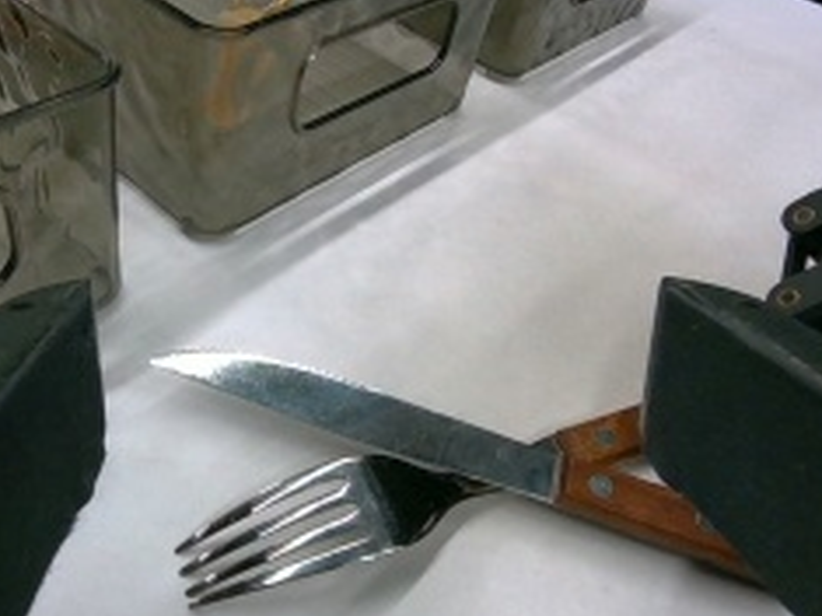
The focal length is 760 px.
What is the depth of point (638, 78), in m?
0.381
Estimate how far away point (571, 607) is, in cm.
17.9
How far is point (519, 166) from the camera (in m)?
0.310
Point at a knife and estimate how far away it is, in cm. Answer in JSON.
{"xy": [564, 470], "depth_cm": 18.9}
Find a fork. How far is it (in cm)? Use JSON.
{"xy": [369, 502], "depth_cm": 17.4}
